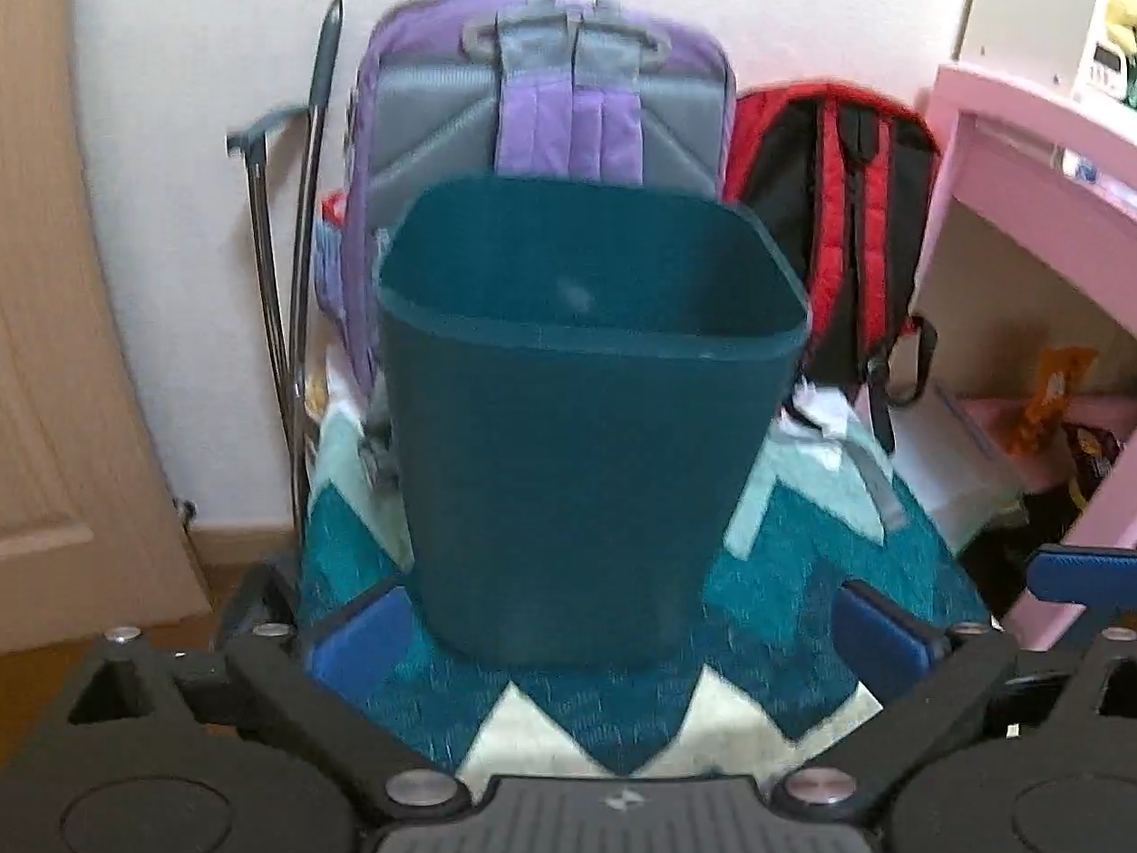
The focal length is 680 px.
- To push the red backpack at pixel x=833, y=167 off the farther of the photo's left and right edges, which side of it do I poke, right or left?
A. left
B. right
- B
- Pushed sideways the short way to the frame's border, which border does the red backpack at pixel x=833, y=167 hit, left or right?
A. right
B. left
- A
